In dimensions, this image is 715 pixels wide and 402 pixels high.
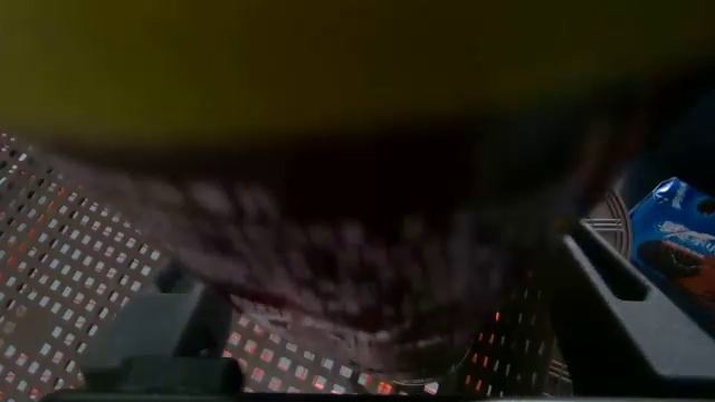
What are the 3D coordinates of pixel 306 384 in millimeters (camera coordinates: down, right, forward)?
(106, -30, 213)

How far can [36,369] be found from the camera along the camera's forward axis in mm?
237

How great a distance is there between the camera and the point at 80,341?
0.783 ft

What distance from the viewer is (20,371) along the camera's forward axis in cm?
23.8

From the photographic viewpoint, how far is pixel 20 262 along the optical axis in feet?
0.868

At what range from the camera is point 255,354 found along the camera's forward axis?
224mm

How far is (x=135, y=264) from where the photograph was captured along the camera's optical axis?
25.1 cm

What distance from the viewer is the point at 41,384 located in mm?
233

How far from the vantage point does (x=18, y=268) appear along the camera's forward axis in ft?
0.864

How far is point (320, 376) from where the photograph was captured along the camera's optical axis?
214 mm
